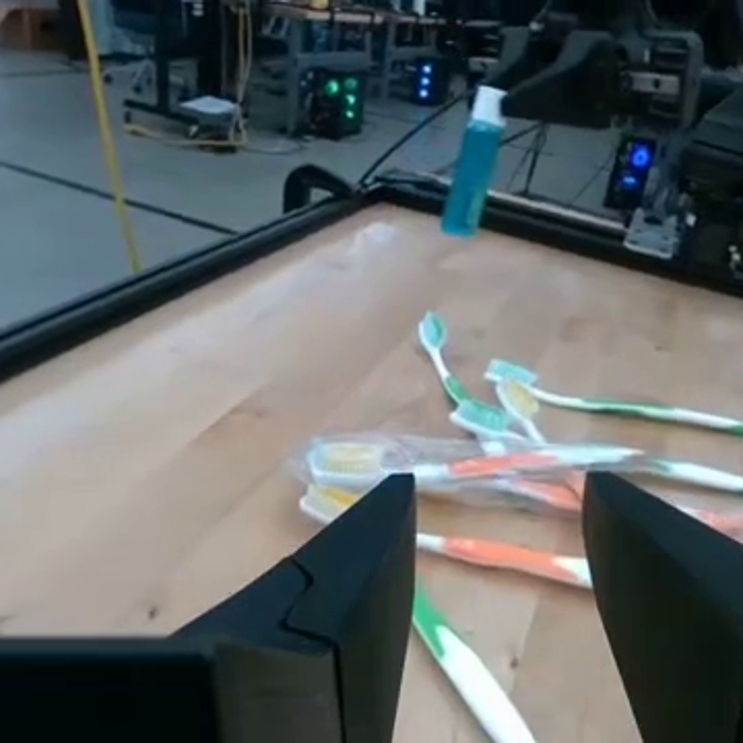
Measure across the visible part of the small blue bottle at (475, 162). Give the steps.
Actual size ≈ 9.0 cm
Opposite edges: (457, 233), (495, 90)
Apparent size = √((495 - 457)² + (233 - 90)²) = 148 px
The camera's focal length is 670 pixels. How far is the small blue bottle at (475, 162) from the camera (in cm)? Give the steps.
Depth = focal length · actual size / apparent size = 670 · 9.0 / 148 = 40.7 cm
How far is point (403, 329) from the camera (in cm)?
49.4
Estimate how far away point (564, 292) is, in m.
0.620
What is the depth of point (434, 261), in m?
0.634
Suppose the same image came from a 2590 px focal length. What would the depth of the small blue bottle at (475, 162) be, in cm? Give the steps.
Depth = focal length · actual size / apparent size = 2590 · 9.0 / 148 = 157.5 cm
